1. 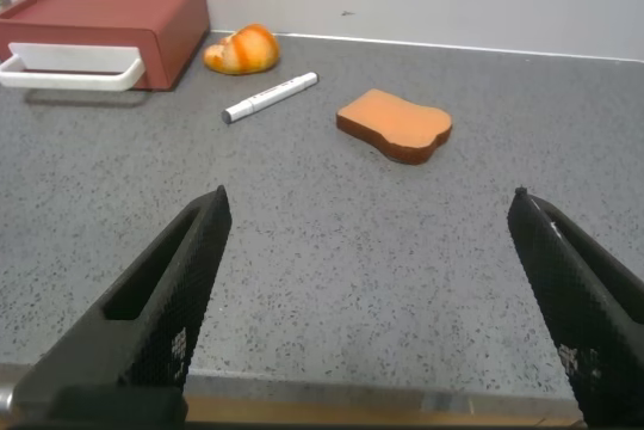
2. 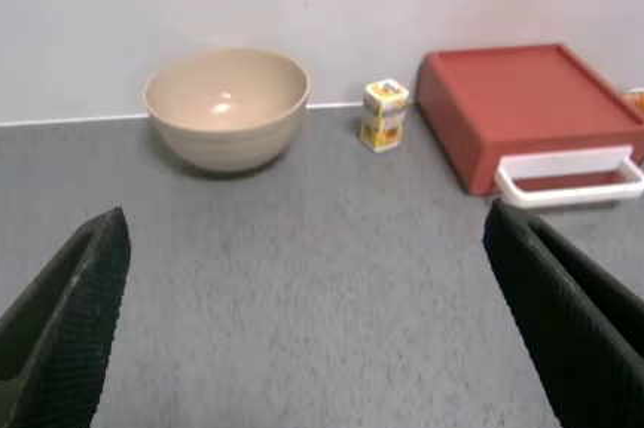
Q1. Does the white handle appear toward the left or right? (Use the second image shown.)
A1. right

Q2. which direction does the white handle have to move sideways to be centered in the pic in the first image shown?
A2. right

